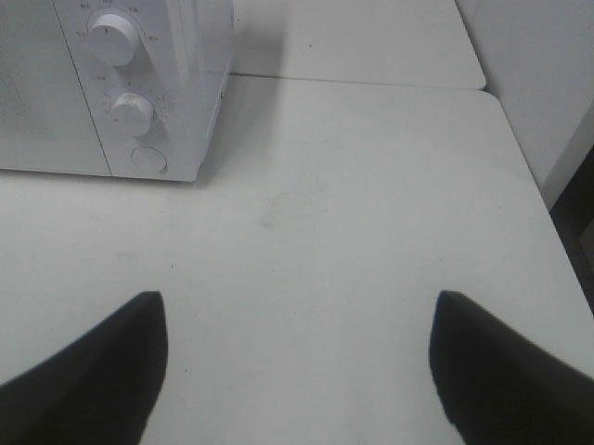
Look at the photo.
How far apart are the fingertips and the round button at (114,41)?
Around 0.338 m
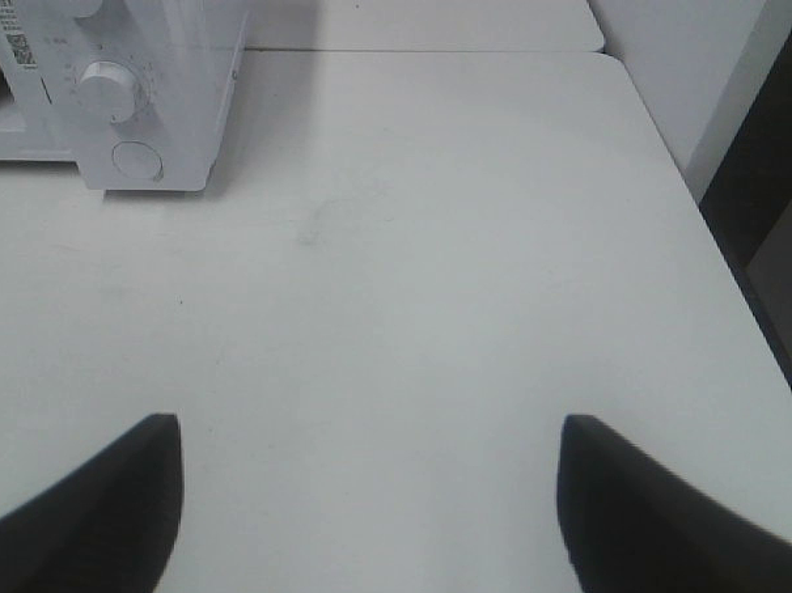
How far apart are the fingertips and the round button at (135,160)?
Around 0.431 m
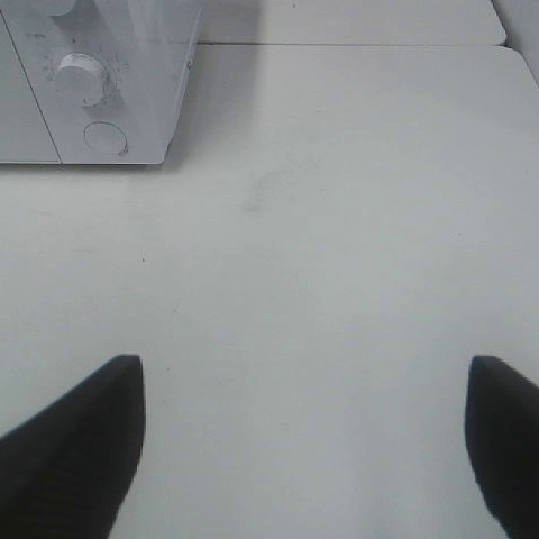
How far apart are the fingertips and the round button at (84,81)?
Around 0.388 m
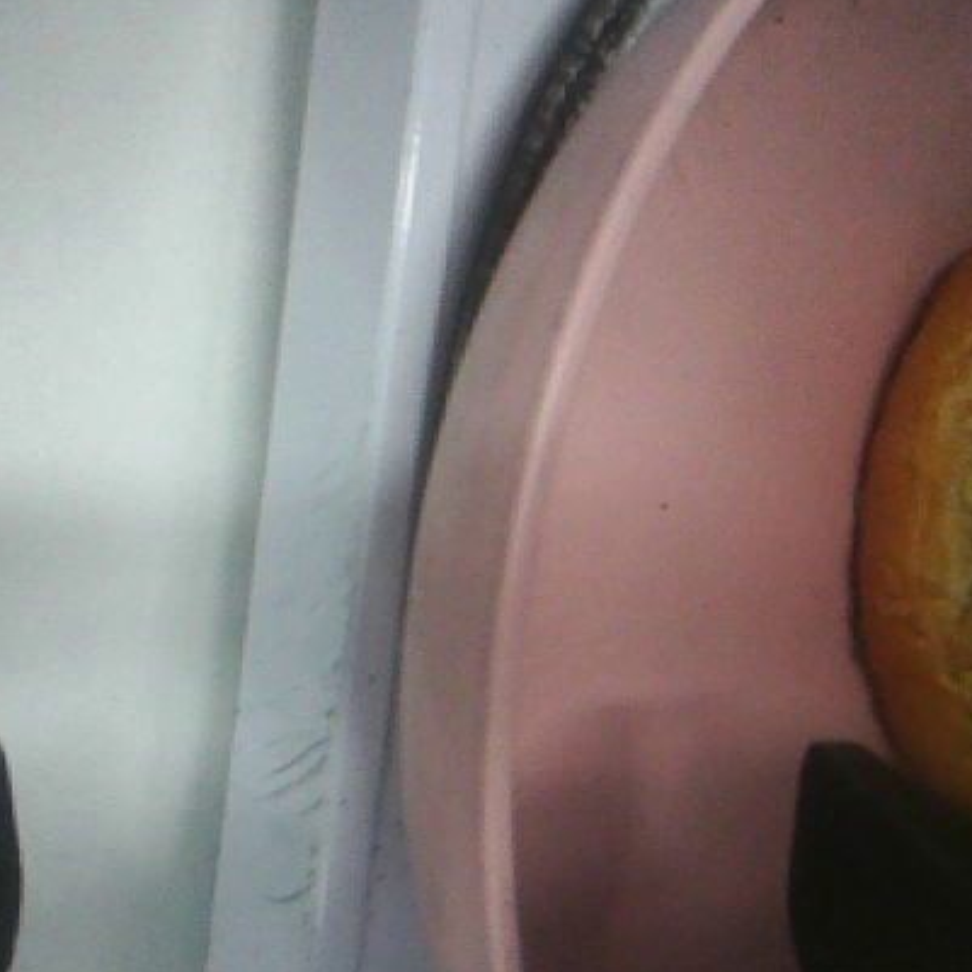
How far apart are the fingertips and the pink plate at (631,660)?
Around 0.063 m
